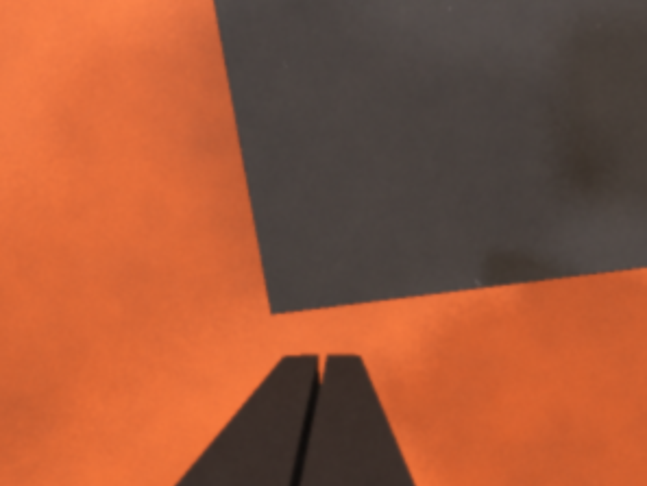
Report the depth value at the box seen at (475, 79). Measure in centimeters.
approx. 20.2cm
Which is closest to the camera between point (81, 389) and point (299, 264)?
point (299, 264)
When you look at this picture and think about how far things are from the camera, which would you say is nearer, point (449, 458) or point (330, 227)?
point (330, 227)
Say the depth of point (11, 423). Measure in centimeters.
approx. 29.4cm
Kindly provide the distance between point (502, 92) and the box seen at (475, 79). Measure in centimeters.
approx. 0.7cm
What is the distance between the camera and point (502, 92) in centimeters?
approx. 20.3cm
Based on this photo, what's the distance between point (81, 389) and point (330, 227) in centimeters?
approx. 11.3cm
